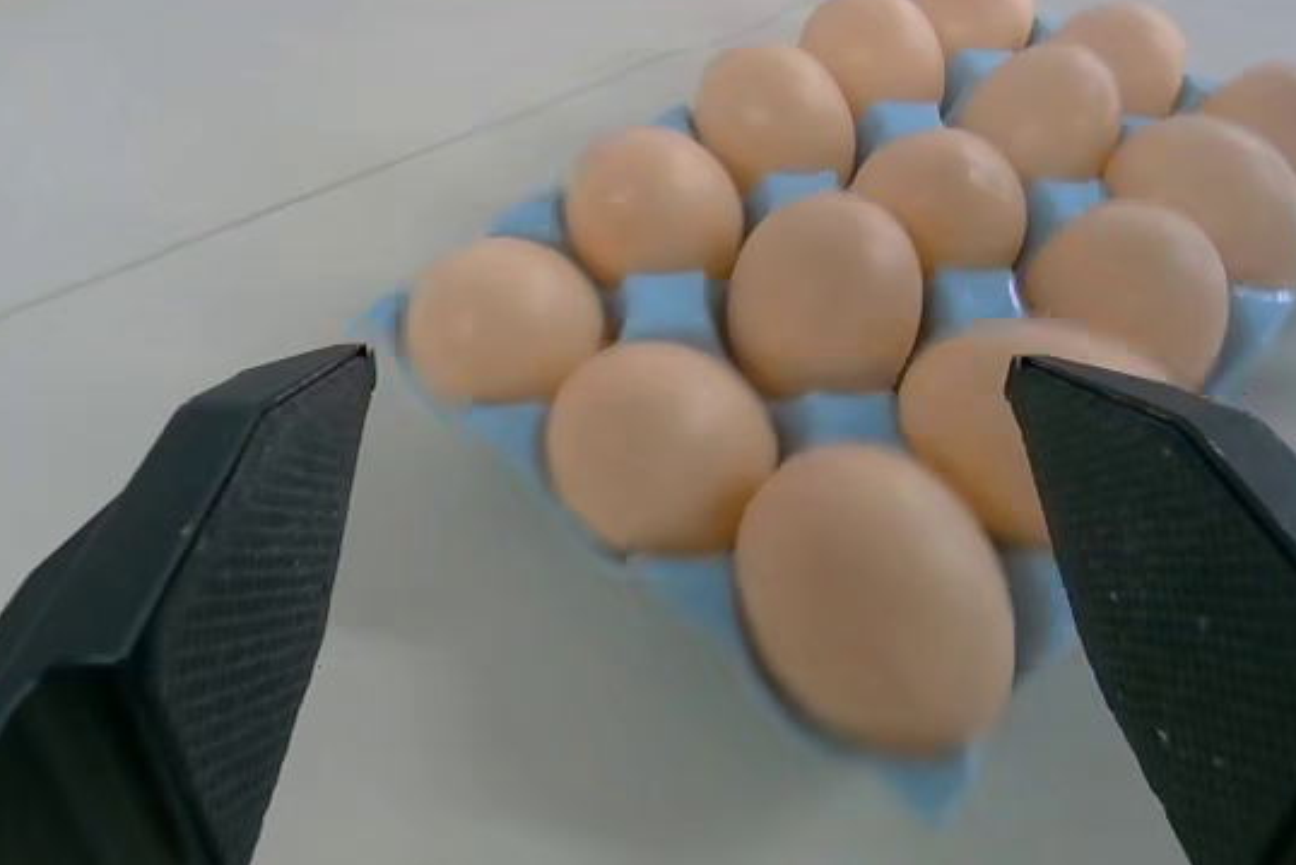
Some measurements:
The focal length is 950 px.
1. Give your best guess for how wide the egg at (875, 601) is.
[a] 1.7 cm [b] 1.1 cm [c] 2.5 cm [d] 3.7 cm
[d] 3.7 cm
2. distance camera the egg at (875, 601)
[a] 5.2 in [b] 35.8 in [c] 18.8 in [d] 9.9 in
[a] 5.2 in
